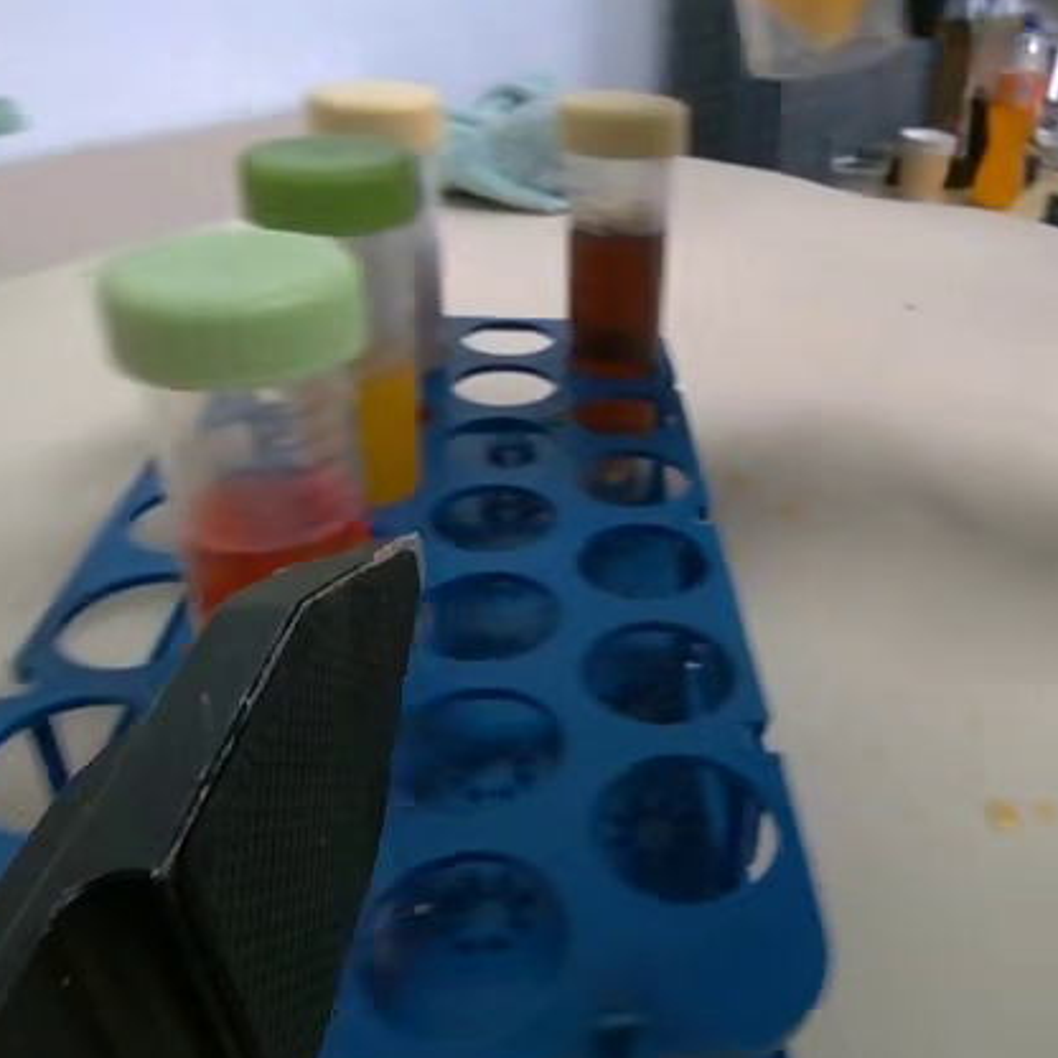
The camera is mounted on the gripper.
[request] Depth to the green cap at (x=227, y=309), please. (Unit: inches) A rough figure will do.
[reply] 5 in
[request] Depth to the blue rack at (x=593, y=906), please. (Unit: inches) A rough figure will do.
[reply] 5 in
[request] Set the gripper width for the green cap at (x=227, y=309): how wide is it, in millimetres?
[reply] 32 mm
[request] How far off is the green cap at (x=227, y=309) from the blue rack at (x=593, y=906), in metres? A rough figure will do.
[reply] 0.09 m
